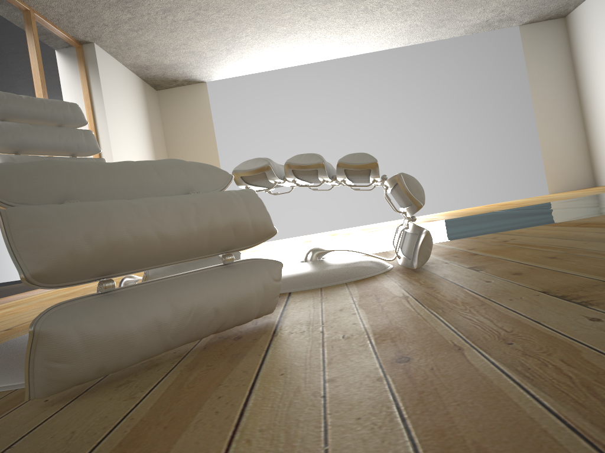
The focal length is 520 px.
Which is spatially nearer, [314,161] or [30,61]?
[314,161]

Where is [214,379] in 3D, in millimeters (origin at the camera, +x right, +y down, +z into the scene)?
(-128, 247, 766)

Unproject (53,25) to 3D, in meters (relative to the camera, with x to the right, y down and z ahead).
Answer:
(-2.36, -1.76, 4.95)

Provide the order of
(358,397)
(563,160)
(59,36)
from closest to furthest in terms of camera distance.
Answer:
(358,397) < (59,36) < (563,160)

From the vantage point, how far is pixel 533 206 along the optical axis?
15.2ft

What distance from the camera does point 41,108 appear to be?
2.33 metres

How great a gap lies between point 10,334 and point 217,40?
4986 mm

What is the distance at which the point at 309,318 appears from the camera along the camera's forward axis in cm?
112

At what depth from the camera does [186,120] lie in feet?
25.0

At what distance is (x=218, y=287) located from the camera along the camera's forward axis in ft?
3.31

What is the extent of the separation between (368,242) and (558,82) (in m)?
5.51

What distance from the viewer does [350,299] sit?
50.3 inches

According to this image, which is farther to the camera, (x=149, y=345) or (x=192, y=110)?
(x=192, y=110)

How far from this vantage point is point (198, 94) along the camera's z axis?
7.63 meters

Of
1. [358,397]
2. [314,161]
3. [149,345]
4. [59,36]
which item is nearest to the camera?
[358,397]

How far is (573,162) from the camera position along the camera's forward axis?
7414 mm

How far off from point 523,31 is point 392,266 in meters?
6.91

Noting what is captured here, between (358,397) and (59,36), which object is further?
(59,36)

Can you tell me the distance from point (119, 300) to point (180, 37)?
5.46m

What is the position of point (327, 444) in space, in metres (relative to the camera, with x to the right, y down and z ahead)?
(0.02, 0.22, 0.48)

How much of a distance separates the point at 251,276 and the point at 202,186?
0.24 metres

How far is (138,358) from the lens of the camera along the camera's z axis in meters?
0.86

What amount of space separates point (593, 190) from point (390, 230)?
3115 mm
